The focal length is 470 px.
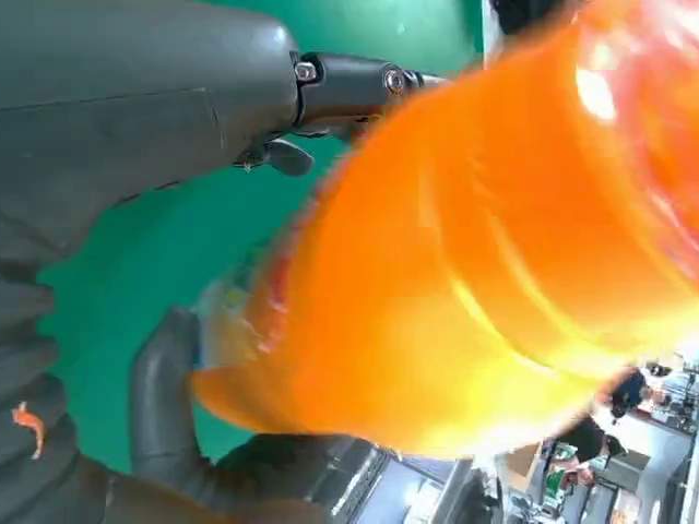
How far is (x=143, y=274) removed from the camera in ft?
1.02

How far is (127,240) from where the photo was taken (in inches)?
11.74

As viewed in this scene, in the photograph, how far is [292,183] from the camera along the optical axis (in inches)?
16.38

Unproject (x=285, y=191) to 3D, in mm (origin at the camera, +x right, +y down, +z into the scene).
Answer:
(-55, -61, 411)

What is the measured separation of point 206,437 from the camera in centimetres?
39.3

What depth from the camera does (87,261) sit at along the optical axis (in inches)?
11.10

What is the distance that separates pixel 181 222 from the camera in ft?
1.07

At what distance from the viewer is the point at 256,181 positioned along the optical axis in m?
0.38

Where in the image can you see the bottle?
(526,273)

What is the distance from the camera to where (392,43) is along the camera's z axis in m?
0.49

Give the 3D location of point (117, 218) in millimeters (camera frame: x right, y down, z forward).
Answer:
(-140, -26, 291)
